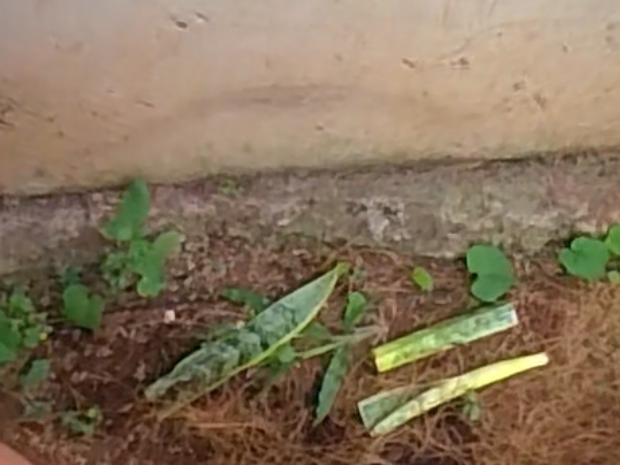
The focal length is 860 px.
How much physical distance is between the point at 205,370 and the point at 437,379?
0.17 metres

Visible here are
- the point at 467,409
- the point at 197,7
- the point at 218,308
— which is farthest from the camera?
the point at 218,308

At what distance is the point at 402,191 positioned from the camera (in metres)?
0.63

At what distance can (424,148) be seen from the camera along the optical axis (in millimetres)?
623

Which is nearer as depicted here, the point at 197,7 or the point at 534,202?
the point at 197,7

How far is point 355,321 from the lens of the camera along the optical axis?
24.33 inches

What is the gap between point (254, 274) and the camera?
65.9 centimetres

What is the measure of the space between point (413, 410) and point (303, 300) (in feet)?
0.38

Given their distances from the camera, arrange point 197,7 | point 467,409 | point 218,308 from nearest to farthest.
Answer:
point 197,7
point 467,409
point 218,308

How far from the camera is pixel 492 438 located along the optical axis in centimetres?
56.8

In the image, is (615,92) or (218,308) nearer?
(615,92)

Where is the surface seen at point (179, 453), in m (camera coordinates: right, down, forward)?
(-0.089, 0.152, 0.588)

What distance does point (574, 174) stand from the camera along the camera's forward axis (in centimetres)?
63.1

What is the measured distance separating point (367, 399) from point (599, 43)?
279mm

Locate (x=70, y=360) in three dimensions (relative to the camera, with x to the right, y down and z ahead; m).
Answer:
(-0.178, 0.095, 0.639)

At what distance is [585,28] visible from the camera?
20.94 inches

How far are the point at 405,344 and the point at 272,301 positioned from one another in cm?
10.2

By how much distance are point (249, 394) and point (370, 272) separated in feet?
0.41

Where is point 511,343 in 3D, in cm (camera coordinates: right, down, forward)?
(14.3, 7.9, 60.3)

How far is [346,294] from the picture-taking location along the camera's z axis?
0.63 m

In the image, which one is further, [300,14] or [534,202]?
[534,202]

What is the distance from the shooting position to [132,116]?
0.59 meters
